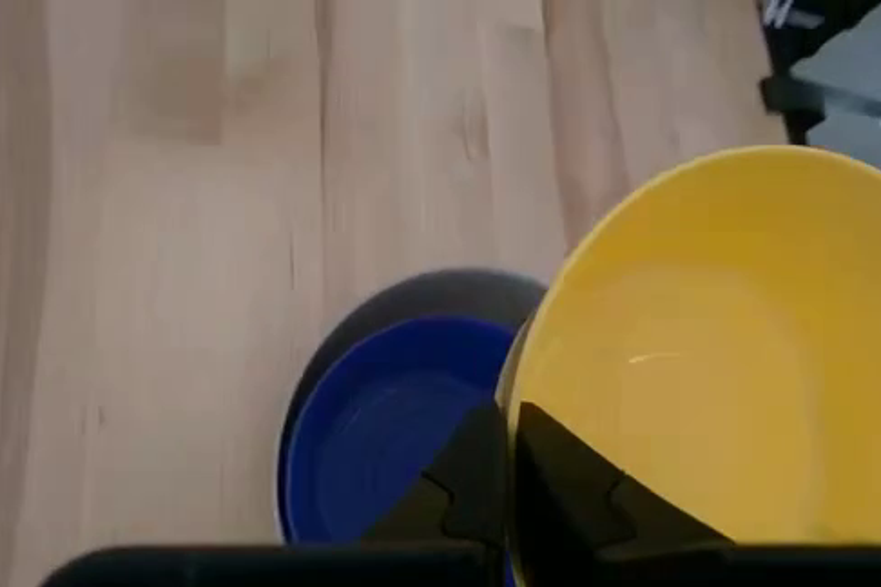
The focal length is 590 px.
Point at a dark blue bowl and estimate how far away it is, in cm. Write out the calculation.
Pixel: (394, 397)
Endpoints: (283, 523), (468, 319)
Size in pixels = sqrt((468 - 283)^2 + (523 - 319)^2) = 275 px
Real size ≈ 9.4 cm
Distance = focal length * real size / size in pixels = 590 * 9.4 / 275 = 20.2 cm
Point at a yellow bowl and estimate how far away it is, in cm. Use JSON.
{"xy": [776, 354], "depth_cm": 15.3}
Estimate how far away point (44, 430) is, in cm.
22.1
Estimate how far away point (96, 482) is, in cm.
22.3
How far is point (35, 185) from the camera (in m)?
0.243
